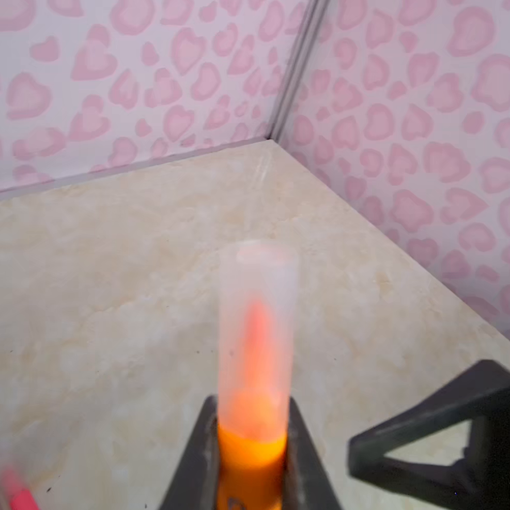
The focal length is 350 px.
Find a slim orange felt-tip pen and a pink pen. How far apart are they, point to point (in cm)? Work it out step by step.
Slim orange felt-tip pen: at (255, 432), depth ≈ 7.1 cm
Pink pen: at (24, 507), depth ≈ 27.9 cm
Gap in the image plane ≈ 25.4 cm
Depth gap = 27.9 − 7.1 = 20.8 cm
Straight-line distance = √(gap in the image plane² + depth gap²) = √(25.4² + 20.8²) = 32.8 cm
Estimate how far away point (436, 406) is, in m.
0.15
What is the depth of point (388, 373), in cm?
48.2
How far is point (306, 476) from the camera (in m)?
0.06
